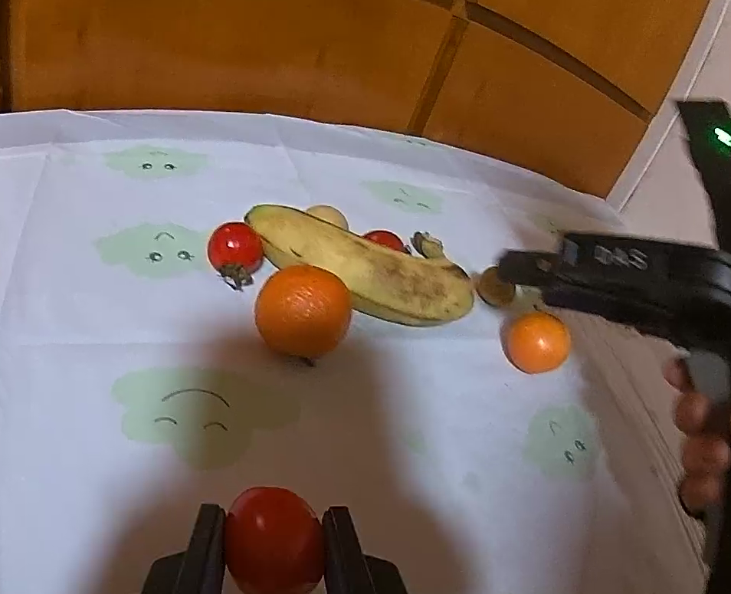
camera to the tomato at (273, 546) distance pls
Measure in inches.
about 3.8in
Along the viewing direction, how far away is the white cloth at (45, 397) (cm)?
about 13.7cm
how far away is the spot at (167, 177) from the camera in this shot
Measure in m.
about 0.269m
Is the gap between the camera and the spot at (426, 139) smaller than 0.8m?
yes
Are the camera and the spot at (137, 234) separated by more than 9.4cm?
yes
